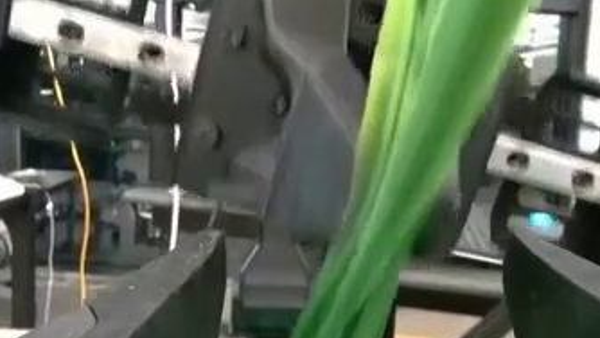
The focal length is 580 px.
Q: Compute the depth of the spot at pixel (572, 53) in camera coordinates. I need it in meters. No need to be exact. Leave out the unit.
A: 3.12
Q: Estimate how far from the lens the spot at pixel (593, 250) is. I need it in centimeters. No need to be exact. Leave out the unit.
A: 17
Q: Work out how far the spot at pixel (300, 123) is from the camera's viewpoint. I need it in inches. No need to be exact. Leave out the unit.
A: 4
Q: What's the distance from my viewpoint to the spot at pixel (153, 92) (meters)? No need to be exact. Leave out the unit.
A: 0.15
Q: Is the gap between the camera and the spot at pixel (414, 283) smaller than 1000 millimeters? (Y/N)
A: Y
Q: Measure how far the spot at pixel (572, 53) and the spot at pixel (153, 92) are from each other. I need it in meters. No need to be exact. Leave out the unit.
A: 3.40
